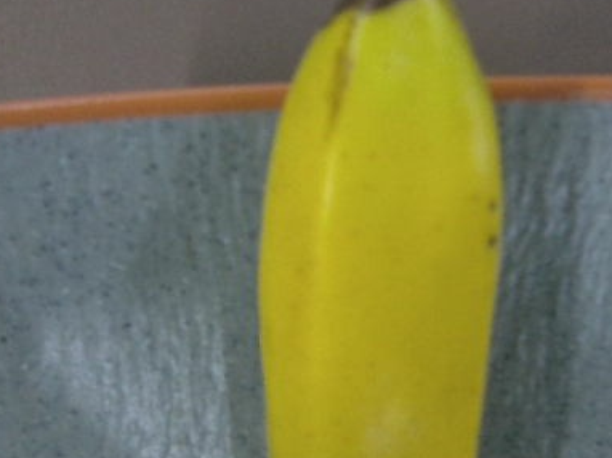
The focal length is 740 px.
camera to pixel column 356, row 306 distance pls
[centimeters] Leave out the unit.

11.0

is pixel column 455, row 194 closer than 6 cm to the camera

no

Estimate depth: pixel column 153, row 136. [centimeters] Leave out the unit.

13.0

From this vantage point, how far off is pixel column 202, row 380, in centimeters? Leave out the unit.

14.5

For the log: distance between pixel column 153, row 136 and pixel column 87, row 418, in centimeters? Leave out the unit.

5.7

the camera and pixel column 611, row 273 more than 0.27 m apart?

no

